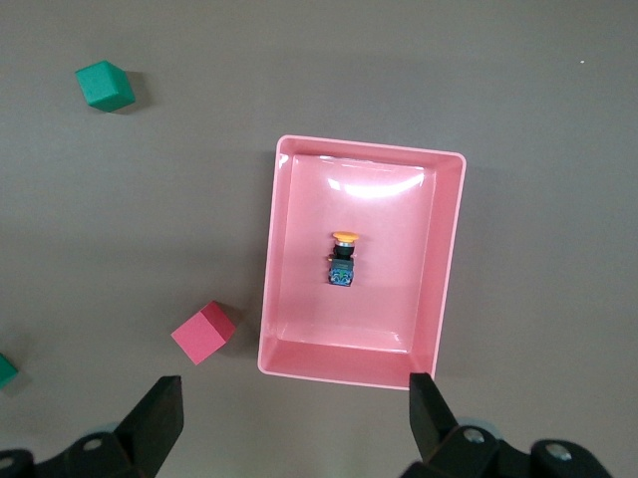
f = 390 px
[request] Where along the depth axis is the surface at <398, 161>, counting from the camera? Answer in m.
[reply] 0.560 metres
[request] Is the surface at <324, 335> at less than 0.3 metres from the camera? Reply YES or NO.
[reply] NO
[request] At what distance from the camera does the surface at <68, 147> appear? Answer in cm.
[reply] 59.7 centimetres
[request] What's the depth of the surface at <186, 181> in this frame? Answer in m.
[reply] 0.597 metres
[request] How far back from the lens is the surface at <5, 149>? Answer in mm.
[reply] 600 millimetres
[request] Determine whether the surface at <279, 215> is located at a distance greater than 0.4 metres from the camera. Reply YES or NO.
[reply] YES
